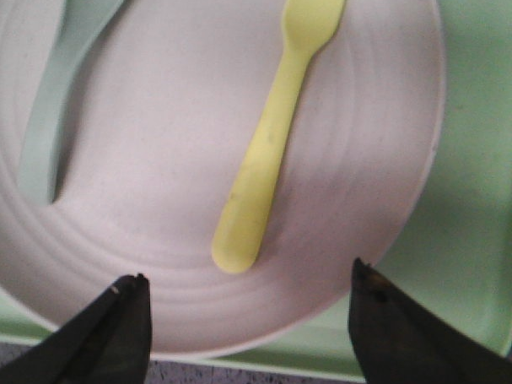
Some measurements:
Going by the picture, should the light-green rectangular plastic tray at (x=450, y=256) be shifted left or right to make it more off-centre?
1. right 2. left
1
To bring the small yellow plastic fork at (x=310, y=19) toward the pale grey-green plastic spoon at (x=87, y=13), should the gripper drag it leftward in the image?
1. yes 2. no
1
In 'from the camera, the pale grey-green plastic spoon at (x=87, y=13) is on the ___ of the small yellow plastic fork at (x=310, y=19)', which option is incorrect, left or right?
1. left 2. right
2
